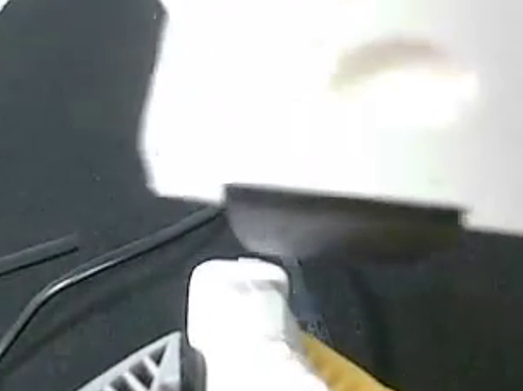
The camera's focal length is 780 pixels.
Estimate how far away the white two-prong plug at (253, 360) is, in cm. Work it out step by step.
Physical size ≈ 1.5 cm
Edge pixels: (206, 372), (302, 349)
Apparent size = √((302 - 206)² + (372 - 349)²) = 99 px
Distance = focal length × physical size / apparent size = 780 × 1.5 / 99 = 11.8 cm
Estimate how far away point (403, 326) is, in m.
0.224
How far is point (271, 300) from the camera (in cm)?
12.5
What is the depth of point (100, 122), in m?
0.344
